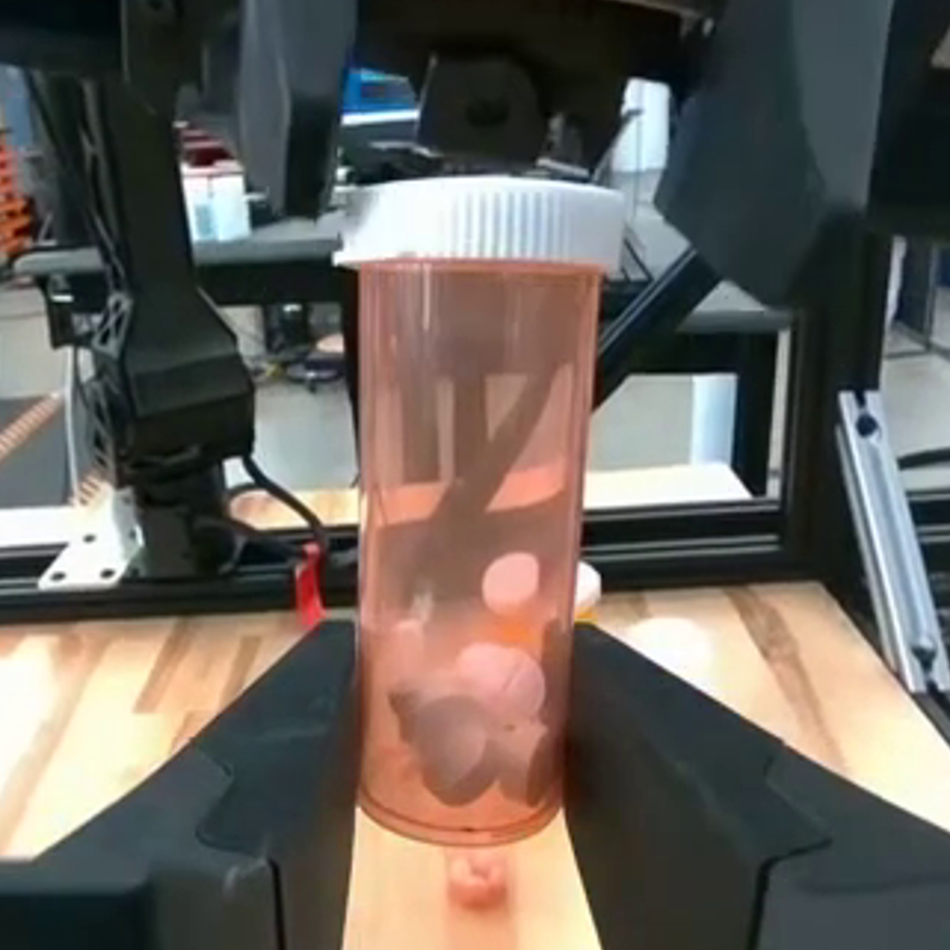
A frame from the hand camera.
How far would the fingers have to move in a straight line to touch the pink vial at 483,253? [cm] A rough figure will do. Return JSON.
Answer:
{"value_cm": 5}
